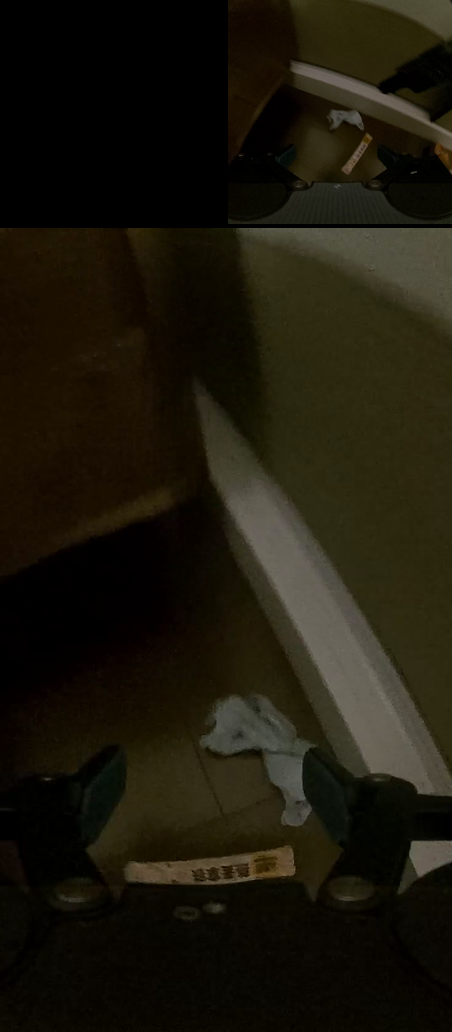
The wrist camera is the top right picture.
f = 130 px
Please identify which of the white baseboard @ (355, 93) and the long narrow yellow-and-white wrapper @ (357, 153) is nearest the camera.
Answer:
the white baseboard
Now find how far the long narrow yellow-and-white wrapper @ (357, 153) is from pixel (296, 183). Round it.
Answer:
~38 cm
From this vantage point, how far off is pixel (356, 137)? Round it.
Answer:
~44 cm
